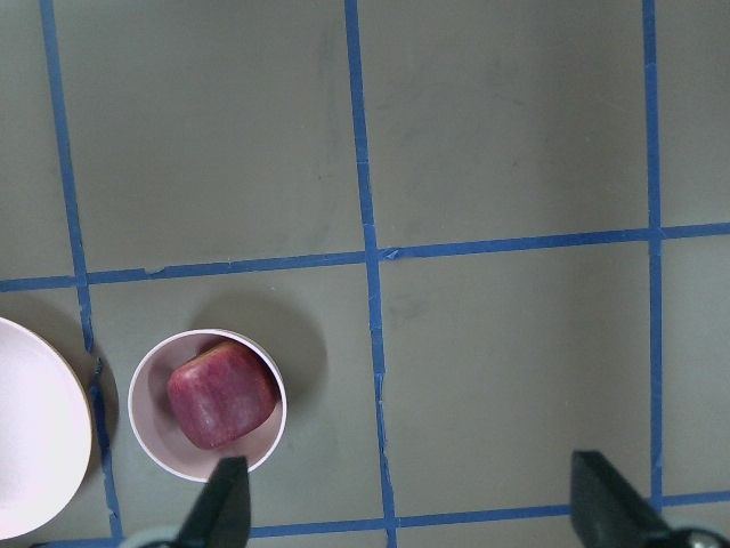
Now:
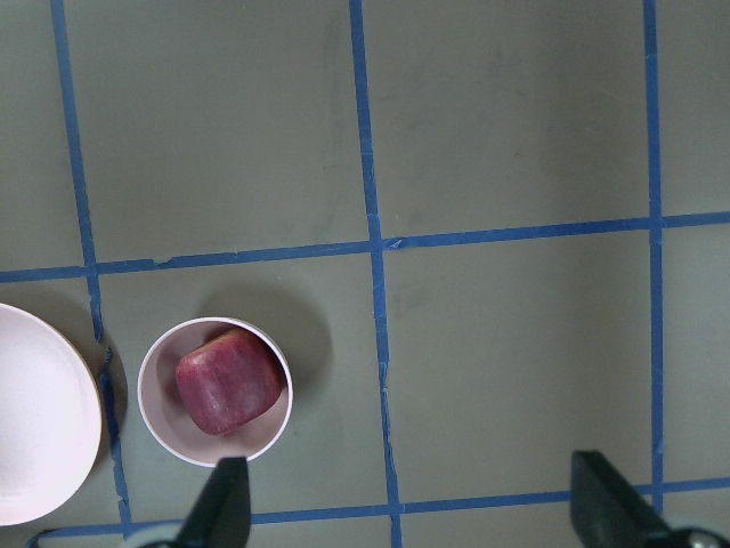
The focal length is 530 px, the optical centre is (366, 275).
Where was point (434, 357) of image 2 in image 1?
[430, 369]
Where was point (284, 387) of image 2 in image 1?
[278, 401]
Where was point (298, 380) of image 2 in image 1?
[292, 393]
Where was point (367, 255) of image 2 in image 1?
[363, 265]
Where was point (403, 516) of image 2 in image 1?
[399, 530]
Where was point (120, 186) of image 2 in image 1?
[111, 195]
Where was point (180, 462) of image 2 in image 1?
[172, 477]
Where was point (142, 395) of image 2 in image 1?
[133, 408]
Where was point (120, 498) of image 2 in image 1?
[111, 511]
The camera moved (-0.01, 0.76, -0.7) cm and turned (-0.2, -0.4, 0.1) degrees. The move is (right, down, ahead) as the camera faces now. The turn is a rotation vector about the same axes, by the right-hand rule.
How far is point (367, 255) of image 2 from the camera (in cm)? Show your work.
Match in image 1: (363, 265)
Lens distortion: small
With the camera's turn undone = (363, 265) rotated by (0.2, 0.4, -0.1) degrees = (367, 263)
Shift in y = 263 − 255 = 8 px, too small to triangulate
Estimated depth ≈ 44.7 cm
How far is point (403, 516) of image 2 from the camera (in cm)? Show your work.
Match in image 1: (399, 530)
Lens distortion: small
With the camera's turn undone = (399, 530) rotated by (0.2, 0.4, -0.1) degrees = (403, 528)
Shift in y = 528 − 516 = 12 px
Pixels from centre = 528 − 275 = 253 px
Depth = (focal length × move down − pixels from centre × move ahead) / shift = (530 × 0.76 − 253 × (-0.7)) / 12 = (402.8 − (-177.1)) / 12 = 579.9 / 12 = 48.3 cm
